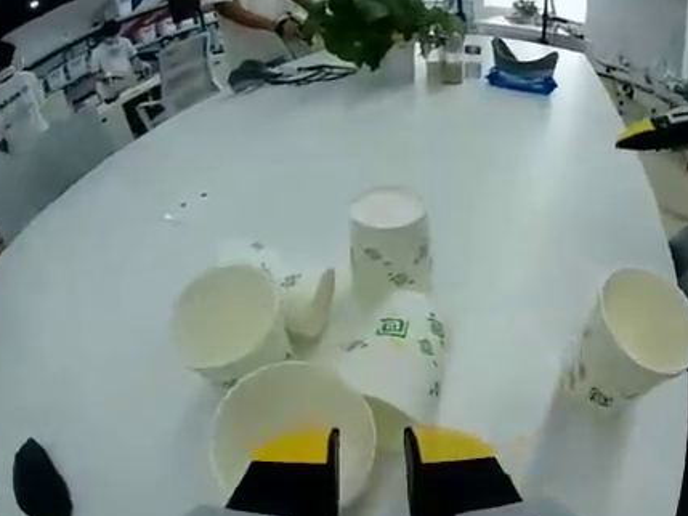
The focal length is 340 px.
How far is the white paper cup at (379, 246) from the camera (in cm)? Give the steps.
Physical size ≈ 5.4 cm
Edges: (351, 249), (429, 241)
Size in pixels = √((429 - 351)² + (249 - 241)²) = 78 px
Depth = focal length × physical size / size in pixels = 340 × 5.4 / 78 = 23.5 cm
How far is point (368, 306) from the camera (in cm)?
26.4
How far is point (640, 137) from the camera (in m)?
0.24
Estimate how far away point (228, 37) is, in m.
1.27
